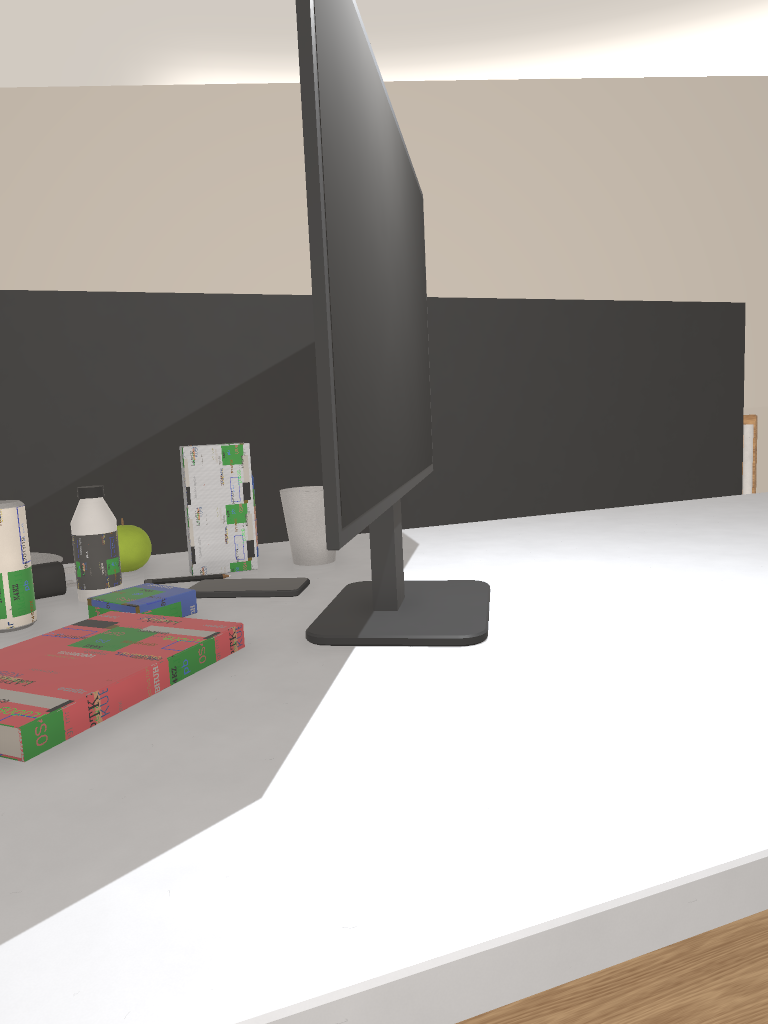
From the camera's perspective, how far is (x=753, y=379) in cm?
374.0

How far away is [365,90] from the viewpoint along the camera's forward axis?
1.805 feet

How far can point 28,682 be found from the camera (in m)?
0.521

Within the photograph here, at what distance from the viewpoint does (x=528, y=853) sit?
329mm

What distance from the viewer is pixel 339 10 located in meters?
0.462

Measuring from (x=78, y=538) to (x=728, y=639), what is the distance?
70.5cm

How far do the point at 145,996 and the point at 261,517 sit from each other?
1140 millimetres

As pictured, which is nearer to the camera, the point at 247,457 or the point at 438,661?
the point at 438,661

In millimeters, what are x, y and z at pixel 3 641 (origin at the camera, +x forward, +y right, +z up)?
(710, -379, -129)

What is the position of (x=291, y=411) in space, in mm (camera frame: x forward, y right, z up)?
(1372, -178, 193)

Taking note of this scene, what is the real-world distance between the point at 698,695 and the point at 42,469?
111.1cm

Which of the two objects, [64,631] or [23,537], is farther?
[23,537]

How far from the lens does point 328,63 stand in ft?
1.401

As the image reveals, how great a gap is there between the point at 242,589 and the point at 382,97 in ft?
1.762

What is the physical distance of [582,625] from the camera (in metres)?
0.675

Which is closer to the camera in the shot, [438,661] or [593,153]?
[438,661]

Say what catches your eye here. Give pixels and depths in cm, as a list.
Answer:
- box (219, 508): 97.9 cm
- cup (306, 525): 100.3 cm

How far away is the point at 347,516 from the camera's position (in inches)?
17.66
